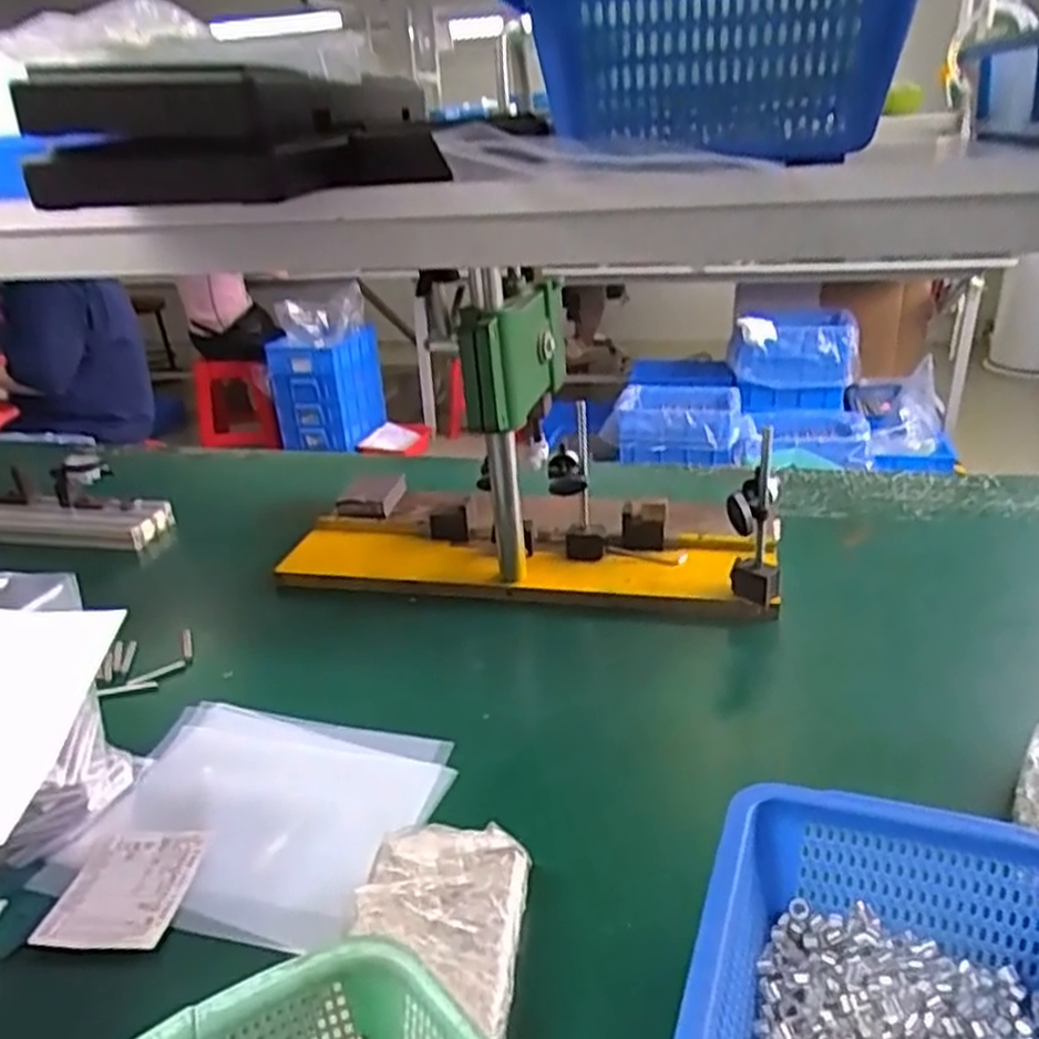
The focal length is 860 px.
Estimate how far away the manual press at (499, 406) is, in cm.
97.8
